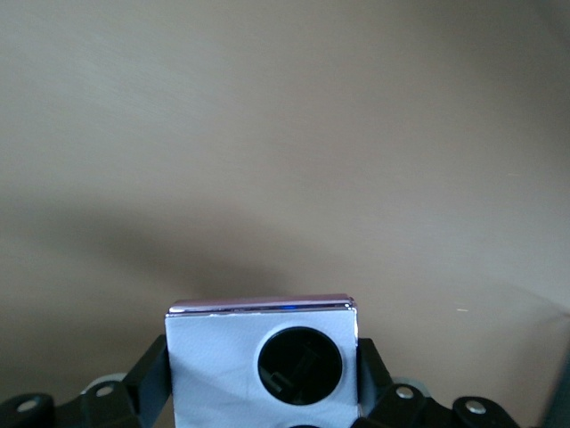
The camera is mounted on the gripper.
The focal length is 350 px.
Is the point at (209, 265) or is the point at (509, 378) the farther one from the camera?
the point at (509, 378)
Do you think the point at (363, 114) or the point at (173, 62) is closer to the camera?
the point at (173, 62)
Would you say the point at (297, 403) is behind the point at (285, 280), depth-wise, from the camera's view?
nope
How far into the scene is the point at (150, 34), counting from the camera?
0.203 metres
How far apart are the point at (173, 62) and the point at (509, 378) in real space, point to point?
0.421 metres
